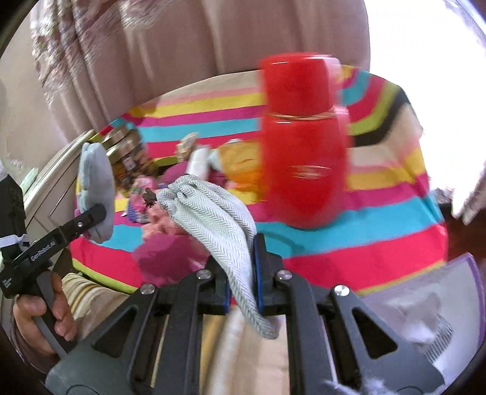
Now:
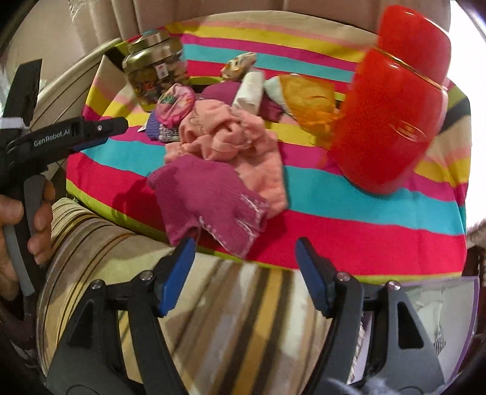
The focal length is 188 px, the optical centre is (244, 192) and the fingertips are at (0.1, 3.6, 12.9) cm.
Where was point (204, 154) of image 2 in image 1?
[167, 231]
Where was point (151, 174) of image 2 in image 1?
[134, 251]
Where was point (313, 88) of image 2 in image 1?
[245, 152]
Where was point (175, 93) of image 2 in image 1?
[140, 185]
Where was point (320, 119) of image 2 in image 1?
[250, 181]
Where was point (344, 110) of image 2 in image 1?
[263, 169]
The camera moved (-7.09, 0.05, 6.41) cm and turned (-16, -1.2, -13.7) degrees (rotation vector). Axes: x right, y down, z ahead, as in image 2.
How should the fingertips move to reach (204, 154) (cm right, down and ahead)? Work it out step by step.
Match in image 1: (167, 231)
Lens distortion: too large to triangulate
Estimated depth ≈ 22.9 cm
Right of the camera ≈ -5.1 cm
Down from the camera ≈ -4.9 cm
From the fingertips = (right, down, depth) − fingertips = (-5.1, -4.9, 22.9) − (0.1, 3.6, 12.9) = (-5.2, -8.5, 10.0) cm
Between the fingers? no
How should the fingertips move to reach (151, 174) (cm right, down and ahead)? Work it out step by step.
Match in image 1: (134, 251)
Lens distortion: too large to triangulate
Estimated depth ≈ 20.5 cm
Right of the camera ≈ -11.3 cm
Down from the camera ≈ -2.2 cm
From the fingertips = (right, down, depth) − fingertips = (-11.3, -2.2, 20.5) − (0.1, 3.6, 12.9) = (-11.4, -5.8, 7.6) cm
Between the fingers? no
